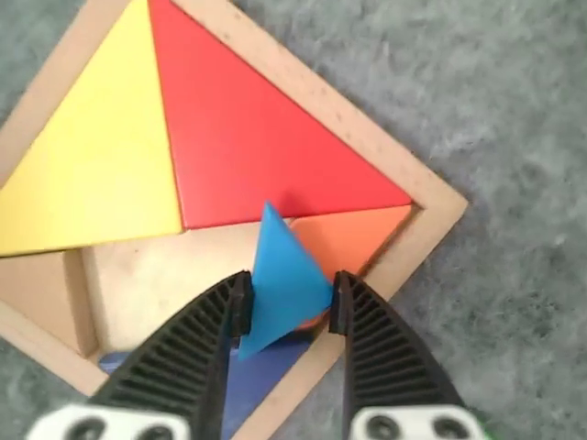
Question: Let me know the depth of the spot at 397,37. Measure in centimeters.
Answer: 12.2 centimeters

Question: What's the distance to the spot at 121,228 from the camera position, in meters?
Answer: 0.122 meters

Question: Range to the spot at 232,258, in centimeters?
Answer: 13.0 centimeters

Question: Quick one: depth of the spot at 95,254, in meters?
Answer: 0.129 meters

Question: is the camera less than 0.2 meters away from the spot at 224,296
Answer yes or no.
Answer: Yes

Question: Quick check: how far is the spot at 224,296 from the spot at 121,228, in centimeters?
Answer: 3.8 centimeters

